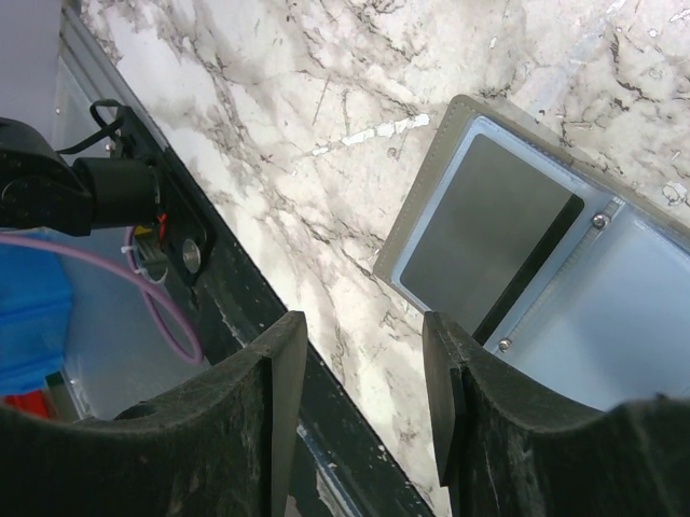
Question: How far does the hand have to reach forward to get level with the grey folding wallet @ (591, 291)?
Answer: Around 0.024 metres to go.

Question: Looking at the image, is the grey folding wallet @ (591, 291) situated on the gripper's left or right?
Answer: Right, no doubt.

